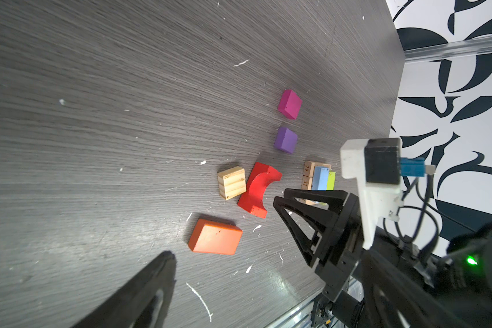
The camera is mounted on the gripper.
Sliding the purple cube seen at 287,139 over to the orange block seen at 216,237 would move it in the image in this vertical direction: down.
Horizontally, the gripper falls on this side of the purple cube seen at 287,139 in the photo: left
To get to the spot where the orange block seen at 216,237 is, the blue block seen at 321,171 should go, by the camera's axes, 156mm to the left, 61mm down and 117mm back.
